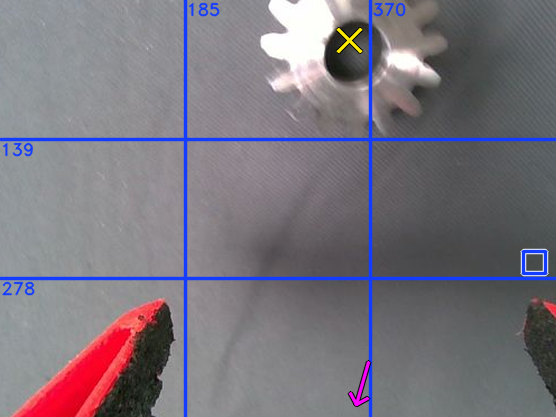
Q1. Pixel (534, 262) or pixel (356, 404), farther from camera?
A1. pixel (356, 404)

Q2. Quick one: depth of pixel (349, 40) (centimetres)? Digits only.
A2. 11.6

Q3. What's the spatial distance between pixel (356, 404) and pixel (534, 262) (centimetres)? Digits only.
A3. 9.0

